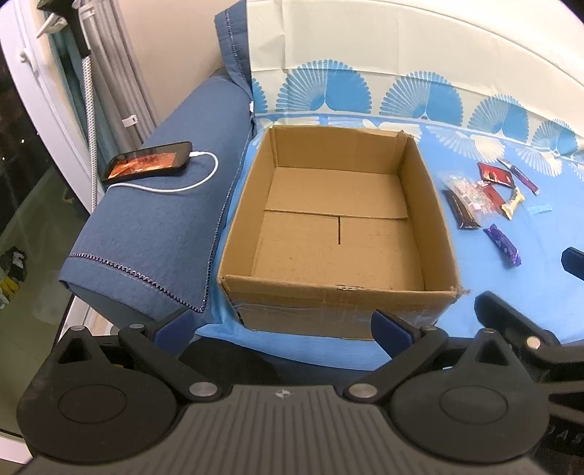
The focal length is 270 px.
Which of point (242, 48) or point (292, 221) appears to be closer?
point (292, 221)

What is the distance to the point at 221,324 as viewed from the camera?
370 millimetres

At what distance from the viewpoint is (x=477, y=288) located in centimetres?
37.6

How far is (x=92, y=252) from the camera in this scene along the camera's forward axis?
288mm

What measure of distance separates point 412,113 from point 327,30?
331 mm

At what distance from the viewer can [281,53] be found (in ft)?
1.916

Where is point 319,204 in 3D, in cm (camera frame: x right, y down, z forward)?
(6.2, -7.2, 48.1)

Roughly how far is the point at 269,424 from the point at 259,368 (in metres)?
0.333

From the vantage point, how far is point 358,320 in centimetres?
31.7

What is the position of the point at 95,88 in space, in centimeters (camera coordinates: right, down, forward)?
(-56.9, -46.5, 56.3)

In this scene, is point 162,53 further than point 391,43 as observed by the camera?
Yes

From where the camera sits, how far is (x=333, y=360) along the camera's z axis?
1.135ft

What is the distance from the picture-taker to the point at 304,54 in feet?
1.914

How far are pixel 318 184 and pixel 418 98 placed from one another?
1.443ft

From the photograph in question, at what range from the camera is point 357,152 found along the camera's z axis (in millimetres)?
498

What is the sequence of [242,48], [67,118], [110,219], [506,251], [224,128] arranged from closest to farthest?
[110,219], [506,251], [224,128], [242,48], [67,118]

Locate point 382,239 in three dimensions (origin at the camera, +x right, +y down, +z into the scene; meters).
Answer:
(0.160, -0.008, 0.427)

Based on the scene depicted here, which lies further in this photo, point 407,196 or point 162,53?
point 162,53

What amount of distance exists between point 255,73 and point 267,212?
0.422 m

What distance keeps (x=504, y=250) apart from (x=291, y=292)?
43.1 centimetres

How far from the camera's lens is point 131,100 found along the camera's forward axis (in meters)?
0.766

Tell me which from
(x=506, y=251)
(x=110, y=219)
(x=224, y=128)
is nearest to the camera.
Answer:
(x=110, y=219)

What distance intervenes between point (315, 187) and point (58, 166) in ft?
3.200
